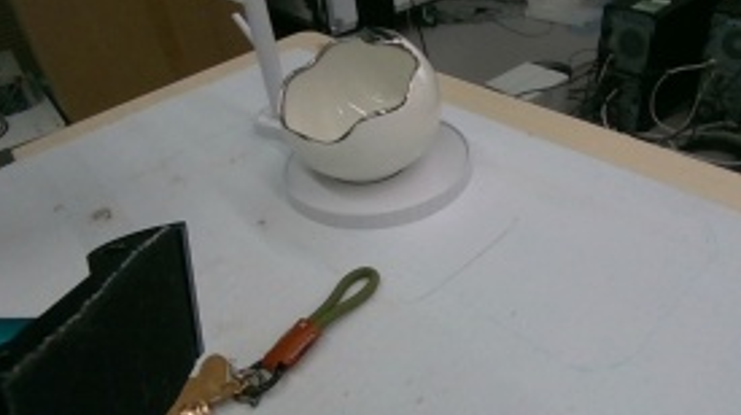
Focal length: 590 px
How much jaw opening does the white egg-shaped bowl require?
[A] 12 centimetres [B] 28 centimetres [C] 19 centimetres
[A] 12 centimetres
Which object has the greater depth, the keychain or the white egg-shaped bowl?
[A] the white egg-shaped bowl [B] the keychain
[A] the white egg-shaped bowl
